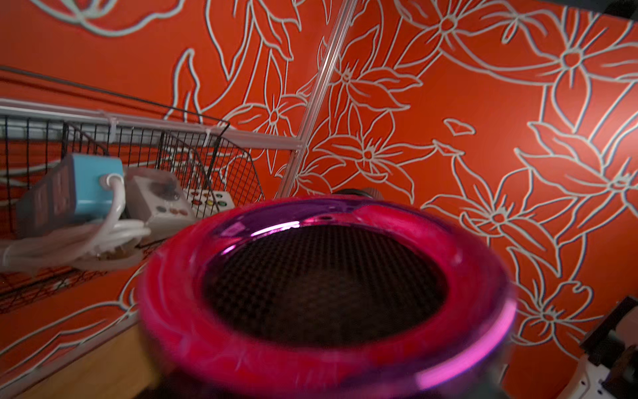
the spot at (576, 42) distance from viewpoint - 525 mm
the spot at (117, 243) vs the spot at (59, 14) farther - the spot at (59, 14)
measured depth of the spot at (332, 140) - 777 mm
the spot at (117, 243) to the spot at (332, 140) dist - 658 mm
